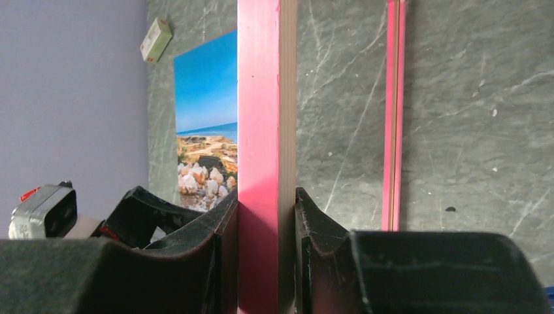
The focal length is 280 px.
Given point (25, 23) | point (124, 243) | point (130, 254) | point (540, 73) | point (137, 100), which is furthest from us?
point (137, 100)

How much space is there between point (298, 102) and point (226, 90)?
7.68 inches

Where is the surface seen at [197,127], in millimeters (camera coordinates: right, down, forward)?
(-207, -68, 694)

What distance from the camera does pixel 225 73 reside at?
0.624 metres

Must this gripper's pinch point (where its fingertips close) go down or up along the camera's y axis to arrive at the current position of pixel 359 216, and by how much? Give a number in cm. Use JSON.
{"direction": "down", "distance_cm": 7.6}

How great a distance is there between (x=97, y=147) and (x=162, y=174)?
18.7 centimetres

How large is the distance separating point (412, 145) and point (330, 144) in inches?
5.09

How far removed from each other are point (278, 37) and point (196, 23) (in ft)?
2.238

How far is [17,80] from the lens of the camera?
2.115ft

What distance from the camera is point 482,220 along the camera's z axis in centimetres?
34.7

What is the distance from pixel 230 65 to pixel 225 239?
58.2cm

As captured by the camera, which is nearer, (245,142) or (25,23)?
(245,142)

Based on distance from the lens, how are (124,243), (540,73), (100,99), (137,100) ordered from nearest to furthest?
(124,243) → (540,73) → (100,99) → (137,100)

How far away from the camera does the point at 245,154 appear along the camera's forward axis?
11.1cm

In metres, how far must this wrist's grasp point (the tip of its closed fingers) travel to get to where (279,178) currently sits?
0.044

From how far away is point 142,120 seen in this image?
86.9 cm

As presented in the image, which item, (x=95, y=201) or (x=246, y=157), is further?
(x=95, y=201)

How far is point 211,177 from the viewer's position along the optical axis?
2.189ft

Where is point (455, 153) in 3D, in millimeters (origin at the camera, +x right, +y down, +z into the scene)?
(224, -3, 363)

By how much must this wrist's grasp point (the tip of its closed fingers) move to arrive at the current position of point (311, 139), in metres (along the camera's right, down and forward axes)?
(0.057, -0.047, 0.349)

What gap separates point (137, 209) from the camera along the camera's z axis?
0.301 meters

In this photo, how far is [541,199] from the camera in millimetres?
313

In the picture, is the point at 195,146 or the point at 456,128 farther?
the point at 195,146

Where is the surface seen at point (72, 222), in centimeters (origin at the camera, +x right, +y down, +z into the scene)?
(-19.1, 6.1, 25.6)

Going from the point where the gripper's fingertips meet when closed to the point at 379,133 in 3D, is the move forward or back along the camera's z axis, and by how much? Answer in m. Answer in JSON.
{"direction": "forward", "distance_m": 0.274}

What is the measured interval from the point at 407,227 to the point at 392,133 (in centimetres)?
13.5

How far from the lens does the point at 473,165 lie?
351 mm
